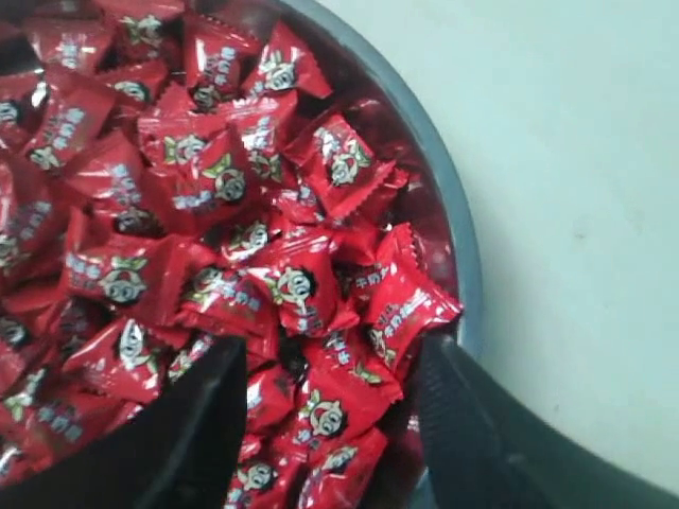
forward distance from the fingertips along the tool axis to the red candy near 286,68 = 0.089 meters
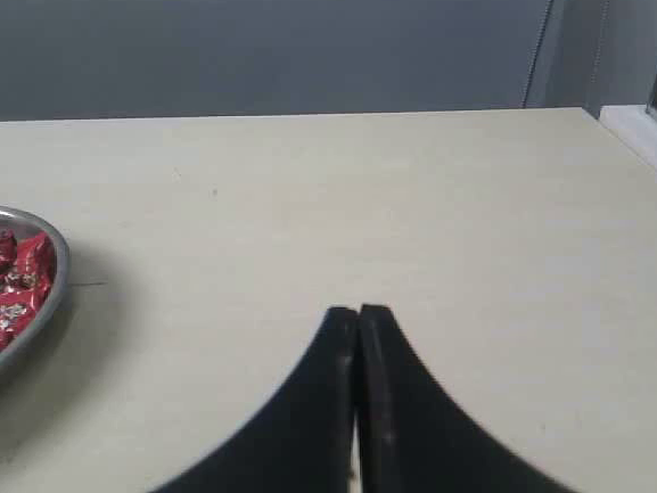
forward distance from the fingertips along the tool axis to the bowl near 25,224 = 0.281 meters
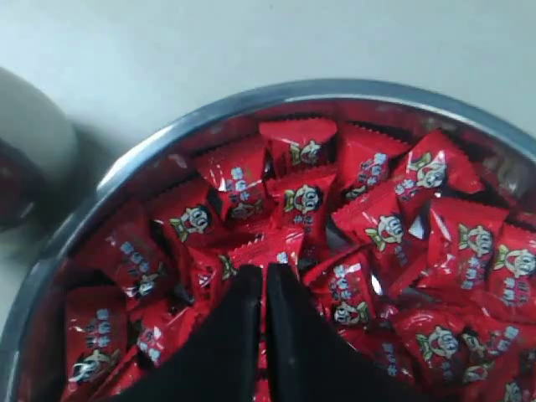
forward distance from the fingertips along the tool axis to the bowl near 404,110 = 0.051 meters
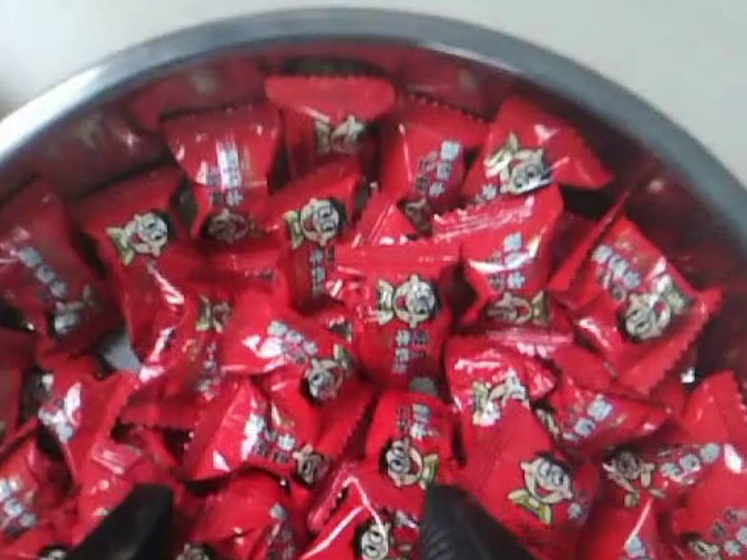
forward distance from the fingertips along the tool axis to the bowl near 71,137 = 0.078 meters
